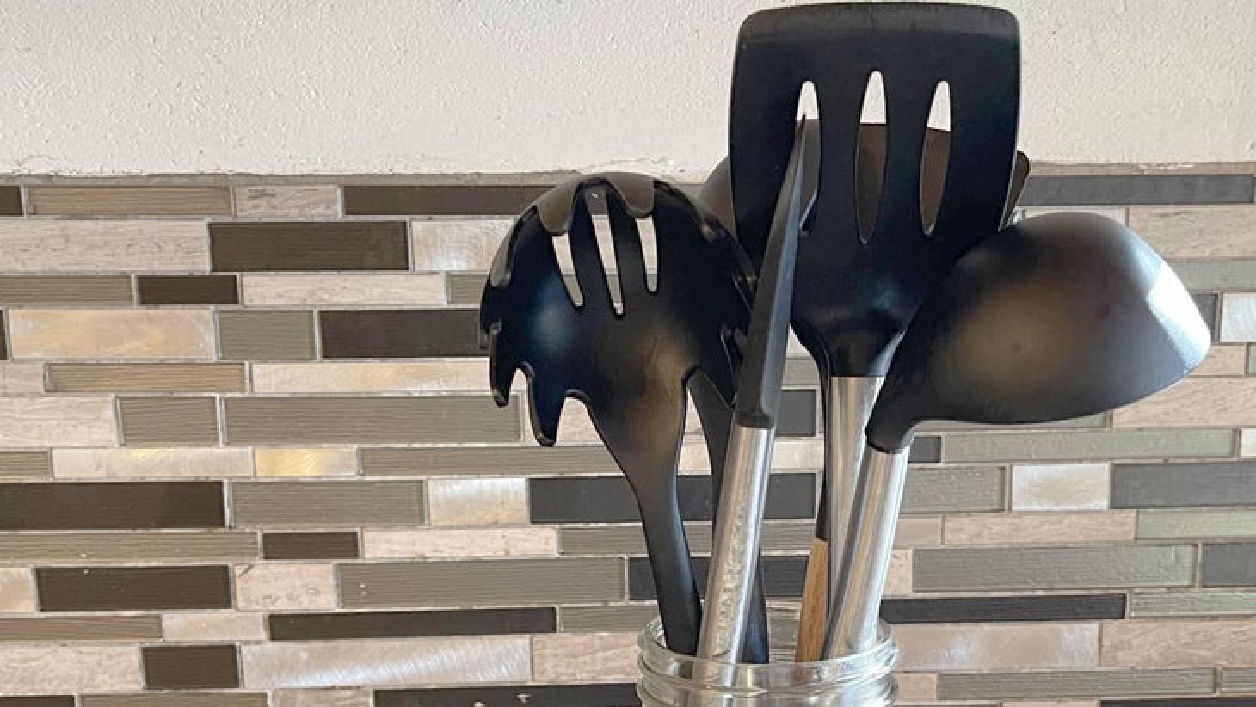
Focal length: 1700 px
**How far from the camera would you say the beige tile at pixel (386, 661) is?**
692 millimetres

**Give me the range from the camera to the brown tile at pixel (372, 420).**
671 millimetres

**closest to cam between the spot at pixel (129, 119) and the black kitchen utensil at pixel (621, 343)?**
the black kitchen utensil at pixel (621, 343)

